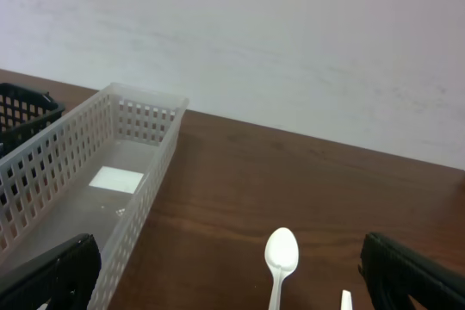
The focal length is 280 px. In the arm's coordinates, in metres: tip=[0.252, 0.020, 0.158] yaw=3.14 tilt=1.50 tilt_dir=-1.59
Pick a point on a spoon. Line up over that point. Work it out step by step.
Spoon: pixel (282, 246)
Going straight down, the gripper lands: below the picture
Offset right in the picture ≈ 0.094 m
Offset up in the picture ≈ 0.164 m
Picture right, in the arm's axes = (cos(yaw), sin(yaw)) = (cos(3.14), sin(3.14)) = (-1.000, 0.002)
Picture up, in the arm's axes = (-sin(yaw), cos(yaw)) = (-0.002, -1.000)
Move = offset right * picture right + offset up * picture up = 0.094 * (-1.000, 0.002) + 0.164 * (-0.002, -1.000) = (-0.094, -0.164) m
Target = tip + move = (0.252, 0.020) + (-0.094, -0.164) = (0.158, -0.144) m
Distance to move = sqrt((-0.094)^2 + (-0.164)^2) = 0.189 m
Lined up before the move (within 0.02 m)? 0.189 >= 0.02, so no
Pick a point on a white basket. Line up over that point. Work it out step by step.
White basket: pixel (31, 196)
Going straight down, the gripper lands: below the picture
Offset right in the picture ≈ -0.176 m
Offset up in the picture ≈ 0.157 m
Picture right, in the arm's axes = (cos(yaw), sin(yaw)) = (cos(3.14), sin(3.14)) = (-1.000, 0.002)
Picture up, in the arm's axes = (-sin(yaw), cos(yaw)) = (-0.002, -1.000)
Move = offset right * picture right + offset up * picture up = -0.176 * (-1.000, 0.002) + 0.157 * (-0.002, -1.000) = (0.176, -0.157) m
Target = tip + move = (0.252, 0.020) + (0.176, -0.157) = (0.428, -0.137) m
Distance to move = sqrt(0.176^2 + (-0.157)^2) = 0.236 m
Lined up before the move (within 0.02 m)? 0.236 >= 0.02, so no
